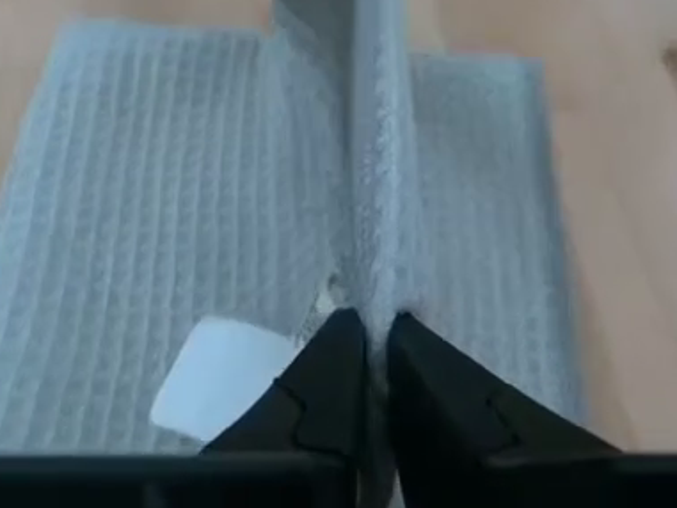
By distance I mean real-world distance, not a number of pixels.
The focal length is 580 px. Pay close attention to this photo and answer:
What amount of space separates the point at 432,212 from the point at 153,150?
0.107 m

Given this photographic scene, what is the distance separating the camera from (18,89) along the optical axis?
0.226 meters

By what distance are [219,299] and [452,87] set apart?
12.8cm

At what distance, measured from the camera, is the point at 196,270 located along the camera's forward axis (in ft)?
0.637

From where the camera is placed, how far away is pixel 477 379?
3.02 inches

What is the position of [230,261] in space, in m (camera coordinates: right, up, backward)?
(-0.037, -0.003, -0.196)

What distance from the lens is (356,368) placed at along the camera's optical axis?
8.1 centimetres

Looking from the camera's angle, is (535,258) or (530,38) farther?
(530,38)

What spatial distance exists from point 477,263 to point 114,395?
127mm

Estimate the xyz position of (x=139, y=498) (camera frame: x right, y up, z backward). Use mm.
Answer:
(-12, -15, -35)

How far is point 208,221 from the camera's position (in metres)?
0.203

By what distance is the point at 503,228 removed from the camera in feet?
0.685

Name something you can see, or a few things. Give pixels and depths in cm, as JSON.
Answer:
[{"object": "white tag", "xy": [212, 379], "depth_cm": 17.8}]

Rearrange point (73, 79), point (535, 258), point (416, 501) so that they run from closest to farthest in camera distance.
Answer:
point (416, 501), point (535, 258), point (73, 79)

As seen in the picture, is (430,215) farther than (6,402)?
Yes

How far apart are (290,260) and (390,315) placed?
10.0cm

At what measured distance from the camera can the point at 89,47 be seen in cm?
23.5

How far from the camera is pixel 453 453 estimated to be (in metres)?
0.067
